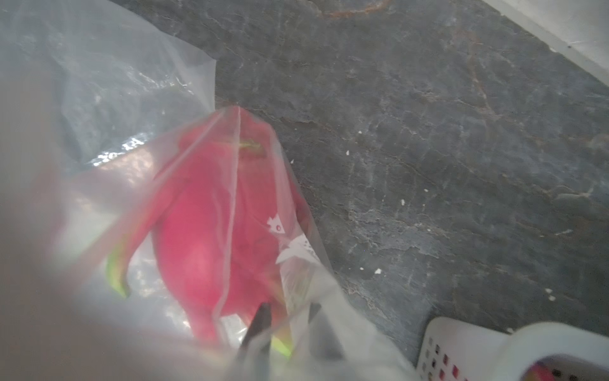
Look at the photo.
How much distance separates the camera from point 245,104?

8.6 inches

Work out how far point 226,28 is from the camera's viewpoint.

8.8 inches

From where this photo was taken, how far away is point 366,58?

8.8 inches

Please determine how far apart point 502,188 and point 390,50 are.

6.9 inches

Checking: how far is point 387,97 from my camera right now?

8.7 inches

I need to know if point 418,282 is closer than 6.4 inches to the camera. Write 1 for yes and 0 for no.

0

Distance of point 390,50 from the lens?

8.8 inches

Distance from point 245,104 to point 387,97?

5.8 inches

